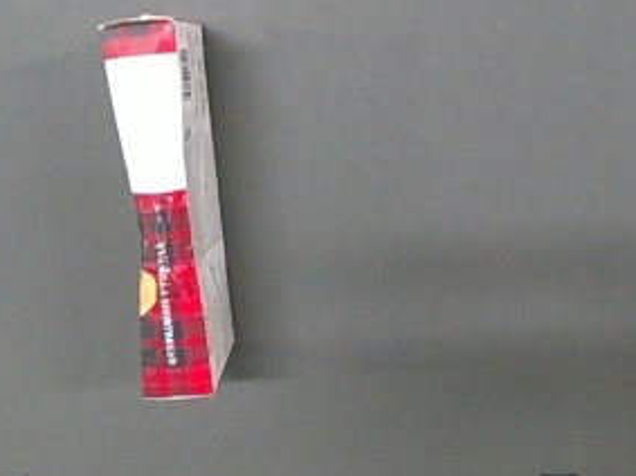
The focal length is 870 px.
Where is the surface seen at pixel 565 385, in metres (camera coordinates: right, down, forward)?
(0.159, 0.094, 0.558)

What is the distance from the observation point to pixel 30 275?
0.55 meters

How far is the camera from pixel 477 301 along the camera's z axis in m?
0.55

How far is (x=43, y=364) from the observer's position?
56.1cm

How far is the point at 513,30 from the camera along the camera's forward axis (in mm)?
504

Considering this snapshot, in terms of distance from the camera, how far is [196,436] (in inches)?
22.47

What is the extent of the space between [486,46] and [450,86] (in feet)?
0.10

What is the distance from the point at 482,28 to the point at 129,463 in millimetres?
355

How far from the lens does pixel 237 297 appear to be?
56.3 centimetres

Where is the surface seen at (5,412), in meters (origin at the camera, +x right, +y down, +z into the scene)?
(-0.201, 0.112, 0.570)

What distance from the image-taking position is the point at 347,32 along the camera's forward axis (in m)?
0.51

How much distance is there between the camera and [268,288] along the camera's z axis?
546 mm

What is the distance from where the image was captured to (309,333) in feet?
1.81

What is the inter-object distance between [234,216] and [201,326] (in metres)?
0.07

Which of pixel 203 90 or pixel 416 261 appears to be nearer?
pixel 203 90

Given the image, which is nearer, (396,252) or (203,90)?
(203,90)

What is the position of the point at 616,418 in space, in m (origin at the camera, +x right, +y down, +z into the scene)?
(0.194, 0.117, 0.563)

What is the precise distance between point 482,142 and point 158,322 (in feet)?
0.71

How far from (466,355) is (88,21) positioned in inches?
12.20

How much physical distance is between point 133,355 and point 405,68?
259 millimetres
